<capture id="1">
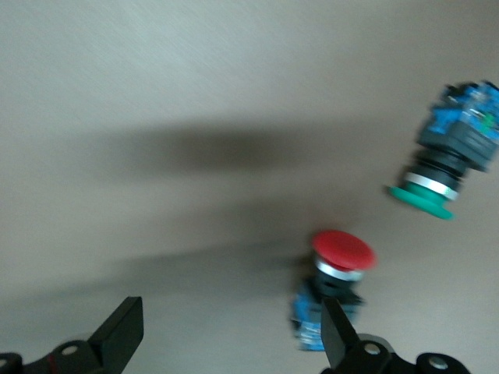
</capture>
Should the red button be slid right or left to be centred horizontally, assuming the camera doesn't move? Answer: Left.
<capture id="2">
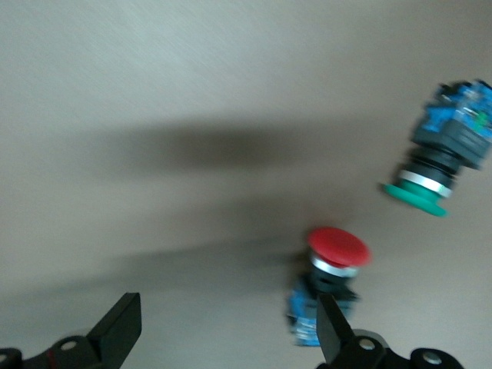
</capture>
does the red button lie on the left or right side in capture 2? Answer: Right.
